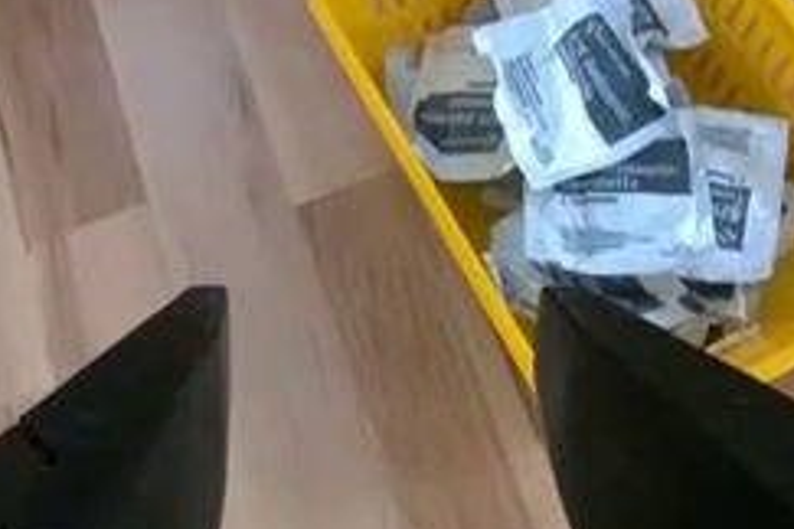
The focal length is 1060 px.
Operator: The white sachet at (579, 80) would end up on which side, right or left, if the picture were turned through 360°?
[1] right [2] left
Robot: [1] right
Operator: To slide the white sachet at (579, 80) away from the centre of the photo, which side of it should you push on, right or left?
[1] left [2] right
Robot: [1] left
